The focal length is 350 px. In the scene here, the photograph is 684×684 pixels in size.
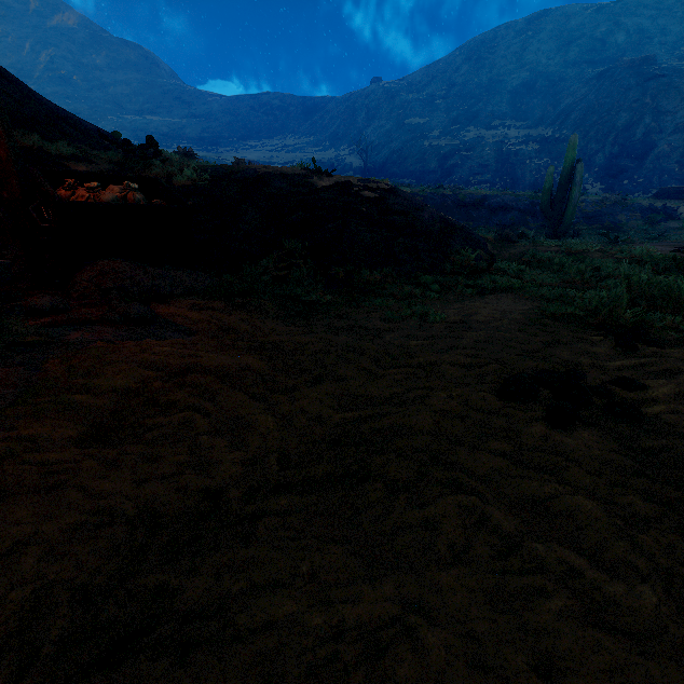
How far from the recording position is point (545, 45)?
62087 millimetres

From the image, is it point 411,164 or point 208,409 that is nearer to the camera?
point 208,409

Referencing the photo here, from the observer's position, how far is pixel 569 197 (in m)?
14.3

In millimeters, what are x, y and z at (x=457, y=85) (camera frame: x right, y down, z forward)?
(23420, -51477, 69008)

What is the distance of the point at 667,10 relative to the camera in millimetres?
55939

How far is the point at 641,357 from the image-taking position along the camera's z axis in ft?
8.33

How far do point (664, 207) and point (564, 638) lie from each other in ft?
99.6

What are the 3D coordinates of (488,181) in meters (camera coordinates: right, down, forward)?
(17.61, -19.24, 41.25)

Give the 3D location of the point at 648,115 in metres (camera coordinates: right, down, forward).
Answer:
(33.89, -24.92, 37.77)

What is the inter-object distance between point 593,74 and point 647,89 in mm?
14292

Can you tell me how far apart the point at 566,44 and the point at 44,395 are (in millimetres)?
88630

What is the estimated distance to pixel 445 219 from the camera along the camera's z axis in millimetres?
8546

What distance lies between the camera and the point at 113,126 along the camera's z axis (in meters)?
77.8

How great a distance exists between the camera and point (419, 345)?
2966 mm

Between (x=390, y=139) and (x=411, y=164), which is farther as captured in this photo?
(x=390, y=139)

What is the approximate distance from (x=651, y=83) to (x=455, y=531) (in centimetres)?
6162

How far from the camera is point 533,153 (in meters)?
43.0

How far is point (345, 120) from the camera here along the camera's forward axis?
79685 mm

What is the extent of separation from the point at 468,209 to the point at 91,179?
21.2 meters

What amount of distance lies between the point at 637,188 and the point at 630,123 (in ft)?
41.0

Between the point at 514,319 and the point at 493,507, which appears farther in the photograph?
the point at 514,319

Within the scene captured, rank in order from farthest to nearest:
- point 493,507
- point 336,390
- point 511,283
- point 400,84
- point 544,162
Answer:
point 400,84 > point 544,162 > point 511,283 > point 336,390 > point 493,507

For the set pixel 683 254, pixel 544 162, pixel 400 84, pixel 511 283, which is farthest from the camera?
pixel 400 84
